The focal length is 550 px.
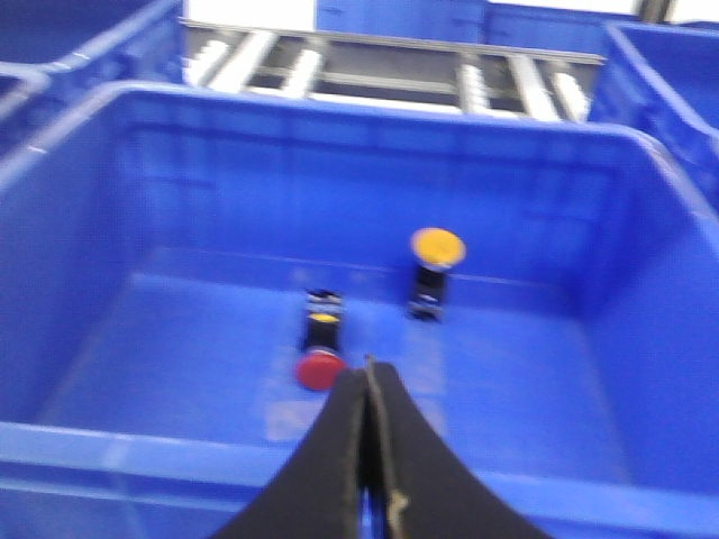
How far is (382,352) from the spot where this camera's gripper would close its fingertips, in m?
0.322

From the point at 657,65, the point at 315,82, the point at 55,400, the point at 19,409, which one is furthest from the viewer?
the point at 315,82

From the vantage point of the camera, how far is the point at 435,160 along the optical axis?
433 millimetres

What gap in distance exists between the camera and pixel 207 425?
384 millimetres

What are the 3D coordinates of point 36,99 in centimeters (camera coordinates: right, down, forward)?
(-24.9, -12.0, 42.2)

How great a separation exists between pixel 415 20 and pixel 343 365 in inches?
36.33

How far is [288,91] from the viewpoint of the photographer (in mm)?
801

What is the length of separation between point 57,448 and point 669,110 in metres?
0.489

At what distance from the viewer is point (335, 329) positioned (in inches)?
16.35

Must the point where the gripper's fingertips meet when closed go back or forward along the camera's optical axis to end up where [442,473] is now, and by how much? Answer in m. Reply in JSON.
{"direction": "back", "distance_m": 0.042}

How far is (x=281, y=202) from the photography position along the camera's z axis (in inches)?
18.56

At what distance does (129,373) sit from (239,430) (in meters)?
0.098

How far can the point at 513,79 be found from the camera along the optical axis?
0.922 m

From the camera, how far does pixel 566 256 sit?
0.476 metres

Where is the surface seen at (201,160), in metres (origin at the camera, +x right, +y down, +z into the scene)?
(-0.133, -0.080, 0.454)

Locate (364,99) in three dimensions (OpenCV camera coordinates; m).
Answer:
(0.001, -0.290, 1.009)

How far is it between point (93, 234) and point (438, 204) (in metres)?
0.268

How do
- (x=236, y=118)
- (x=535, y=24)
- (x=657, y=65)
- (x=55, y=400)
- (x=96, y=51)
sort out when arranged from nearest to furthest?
(x=55, y=400) → (x=236, y=118) → (x=96, y=51) → (x=657, y=65) → (x=535, y=24)

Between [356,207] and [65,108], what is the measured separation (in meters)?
0.257

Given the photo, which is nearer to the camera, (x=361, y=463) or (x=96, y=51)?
(x=361, y=463)

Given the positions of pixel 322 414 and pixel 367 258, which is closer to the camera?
pixel 322 414

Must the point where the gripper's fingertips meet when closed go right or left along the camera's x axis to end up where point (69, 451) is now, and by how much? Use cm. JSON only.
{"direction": "left", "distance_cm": 10.4}

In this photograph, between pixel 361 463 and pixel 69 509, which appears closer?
pixel 361 463

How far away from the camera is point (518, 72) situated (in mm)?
923

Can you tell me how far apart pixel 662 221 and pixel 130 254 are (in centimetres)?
41.2

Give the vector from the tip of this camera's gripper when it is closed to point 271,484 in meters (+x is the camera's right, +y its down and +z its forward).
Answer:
(-0.013, -0.001, -0.043)

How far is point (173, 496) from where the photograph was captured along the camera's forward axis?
0.671 ft
